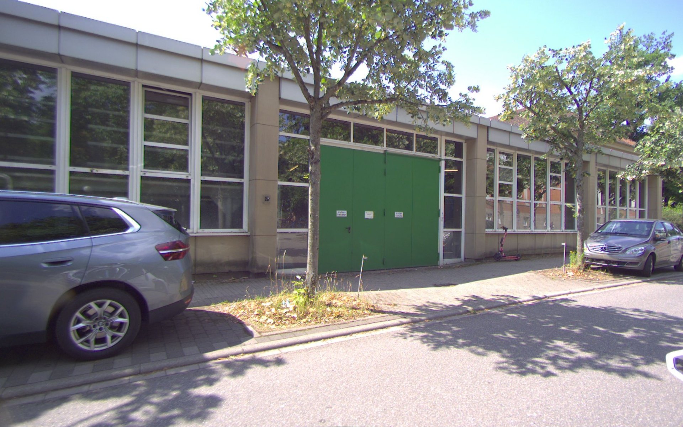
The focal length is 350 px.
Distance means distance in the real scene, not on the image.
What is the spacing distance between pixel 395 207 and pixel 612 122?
6.44 metres

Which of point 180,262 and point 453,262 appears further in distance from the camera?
point 453,262

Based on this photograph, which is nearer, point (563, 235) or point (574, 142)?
point (574, 142)

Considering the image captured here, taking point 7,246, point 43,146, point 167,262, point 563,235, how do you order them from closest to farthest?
point 7,246
point 167,262
point 43,146
point 563,235

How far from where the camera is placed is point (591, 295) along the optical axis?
22.9 ft

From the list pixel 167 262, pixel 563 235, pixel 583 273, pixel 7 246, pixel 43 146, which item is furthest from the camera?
pixel 563 235

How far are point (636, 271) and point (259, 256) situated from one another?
1056 centimetres

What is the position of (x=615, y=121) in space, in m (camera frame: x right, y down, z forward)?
(7.60, -2.54, 9.81)

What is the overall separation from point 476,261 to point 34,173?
11.8 m

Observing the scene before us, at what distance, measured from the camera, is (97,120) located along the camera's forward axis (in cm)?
728

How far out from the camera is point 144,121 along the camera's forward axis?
767 centimetres

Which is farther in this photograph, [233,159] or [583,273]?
[583,273]

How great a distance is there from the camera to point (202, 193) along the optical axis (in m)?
8.37

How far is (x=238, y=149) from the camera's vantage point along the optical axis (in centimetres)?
848

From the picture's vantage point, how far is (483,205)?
12.4 meters

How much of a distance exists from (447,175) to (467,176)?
21723 mm

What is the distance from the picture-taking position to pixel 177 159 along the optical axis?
8.05 meters

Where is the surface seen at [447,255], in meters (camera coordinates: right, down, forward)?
(3.58, 1.31, 12.10)

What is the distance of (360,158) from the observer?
33.3 feet

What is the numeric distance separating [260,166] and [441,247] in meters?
6.91

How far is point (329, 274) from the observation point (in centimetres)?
896

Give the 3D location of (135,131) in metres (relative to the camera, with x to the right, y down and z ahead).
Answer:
(-4.32, -1.68, 7.25)

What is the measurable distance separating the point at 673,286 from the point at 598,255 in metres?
2.42
